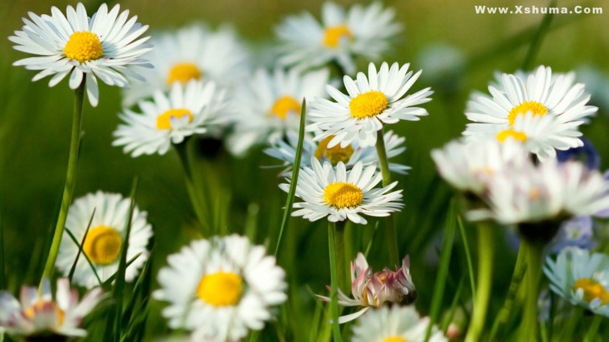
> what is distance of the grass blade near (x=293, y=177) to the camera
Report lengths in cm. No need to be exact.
18 centimeters
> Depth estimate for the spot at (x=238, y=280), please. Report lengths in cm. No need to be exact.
17 centimeters
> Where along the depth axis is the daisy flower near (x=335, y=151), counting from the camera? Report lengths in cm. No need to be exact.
22 centimeters
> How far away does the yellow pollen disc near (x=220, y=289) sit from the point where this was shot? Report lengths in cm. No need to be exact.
16 centimeters
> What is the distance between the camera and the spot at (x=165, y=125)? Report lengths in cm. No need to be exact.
23 centimeters
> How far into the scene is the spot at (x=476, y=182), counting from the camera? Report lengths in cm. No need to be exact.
16 centimeters
